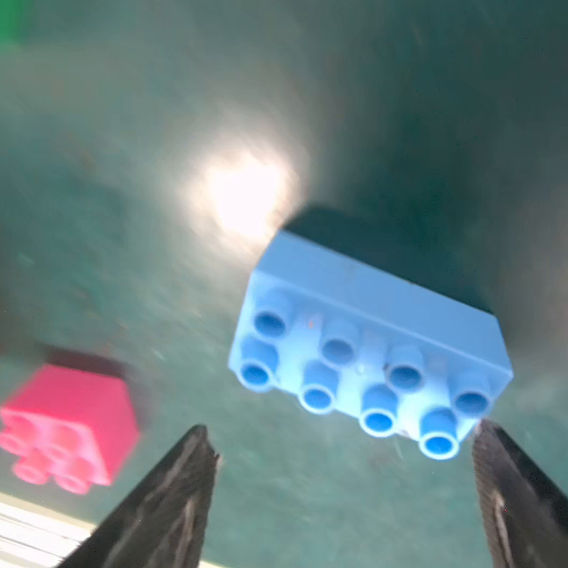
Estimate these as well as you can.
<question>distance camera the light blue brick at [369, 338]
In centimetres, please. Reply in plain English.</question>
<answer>The light blue brick at [369, 338] sits 9 cm from the camera.</answer>
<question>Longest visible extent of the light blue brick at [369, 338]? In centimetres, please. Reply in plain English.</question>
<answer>The object referred to as the light blue brick at [369, 338] is roughly 7 cm long.</answer>
